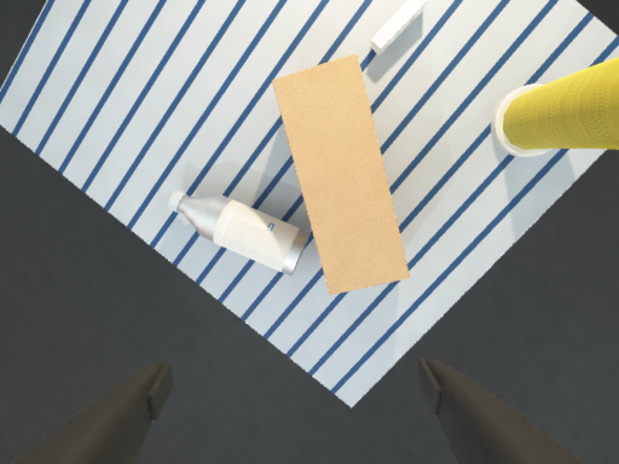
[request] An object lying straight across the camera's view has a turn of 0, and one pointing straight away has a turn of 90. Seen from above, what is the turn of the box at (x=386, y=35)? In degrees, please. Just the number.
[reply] 44
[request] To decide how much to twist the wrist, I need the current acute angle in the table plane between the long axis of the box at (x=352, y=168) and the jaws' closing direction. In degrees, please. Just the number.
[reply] 75
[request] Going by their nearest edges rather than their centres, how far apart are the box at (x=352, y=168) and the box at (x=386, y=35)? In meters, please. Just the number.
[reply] 0.038
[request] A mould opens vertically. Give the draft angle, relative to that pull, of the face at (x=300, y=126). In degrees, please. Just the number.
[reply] 90
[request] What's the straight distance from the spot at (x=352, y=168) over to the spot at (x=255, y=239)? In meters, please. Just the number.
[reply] 0.166
